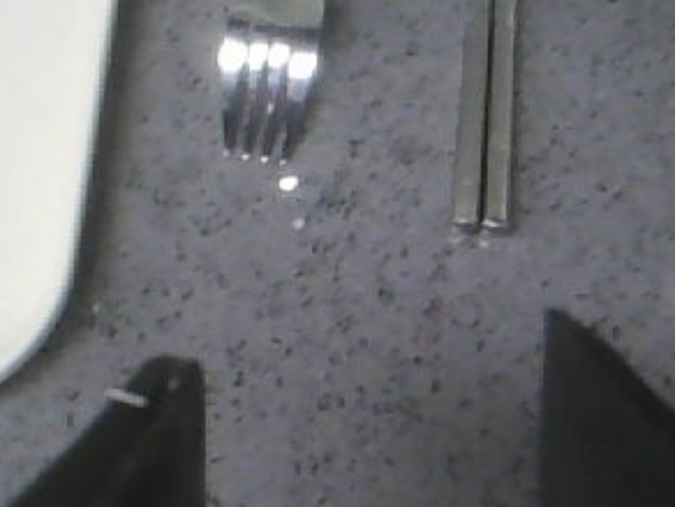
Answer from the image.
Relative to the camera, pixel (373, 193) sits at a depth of 27.5 centimetres.
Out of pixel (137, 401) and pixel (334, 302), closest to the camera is pixel (137, 401).
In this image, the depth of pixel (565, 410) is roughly 10.5 centimetres.
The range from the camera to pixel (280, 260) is 27.1 centimetres.
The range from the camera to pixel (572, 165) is 27.6 centimetres.
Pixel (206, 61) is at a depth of 29.0 centimetres.
